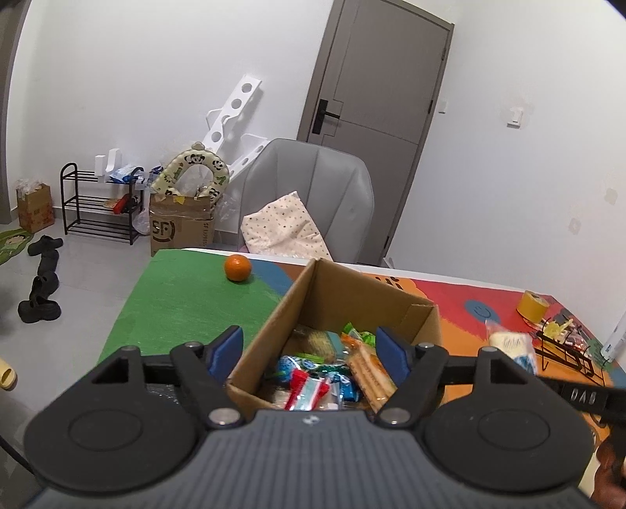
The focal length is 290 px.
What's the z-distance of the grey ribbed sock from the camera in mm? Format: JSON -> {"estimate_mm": null}
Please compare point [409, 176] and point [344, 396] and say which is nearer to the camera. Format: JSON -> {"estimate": "point [344, 396]"}
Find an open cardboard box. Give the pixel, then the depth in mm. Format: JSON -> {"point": [353, 291], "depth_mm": 342}
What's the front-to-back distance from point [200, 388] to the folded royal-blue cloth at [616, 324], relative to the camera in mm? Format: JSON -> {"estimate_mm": null}
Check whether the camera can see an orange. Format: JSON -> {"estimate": true}
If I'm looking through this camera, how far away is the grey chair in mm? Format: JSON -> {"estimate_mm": 1090}
